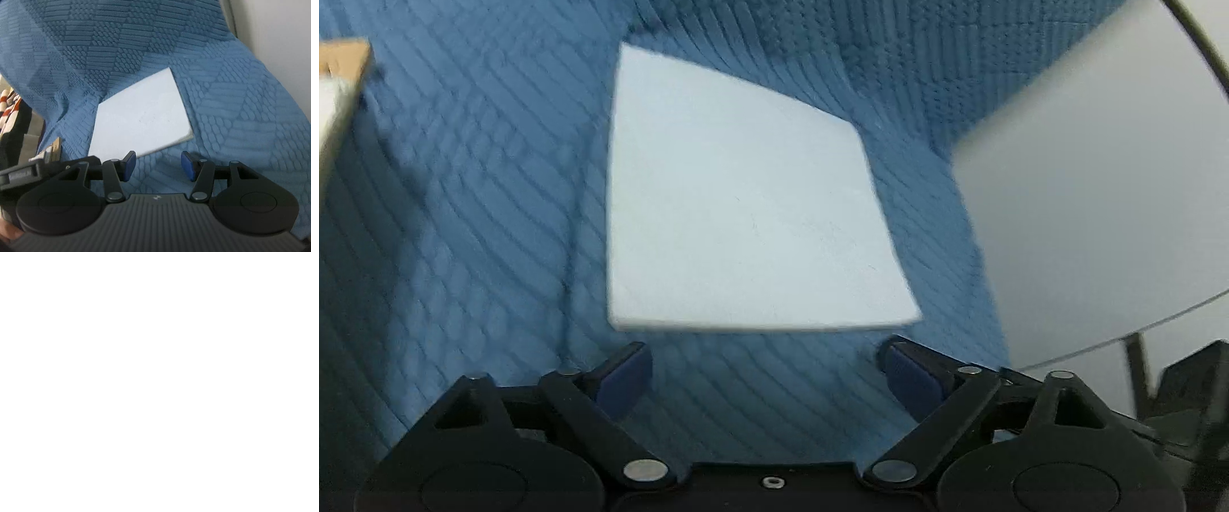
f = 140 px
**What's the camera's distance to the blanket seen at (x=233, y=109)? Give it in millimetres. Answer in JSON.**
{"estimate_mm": 177}

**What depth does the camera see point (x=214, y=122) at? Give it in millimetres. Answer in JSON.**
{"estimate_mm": 180}

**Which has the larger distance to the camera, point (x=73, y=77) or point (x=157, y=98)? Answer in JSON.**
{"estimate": "point (x=73, y=77)"}

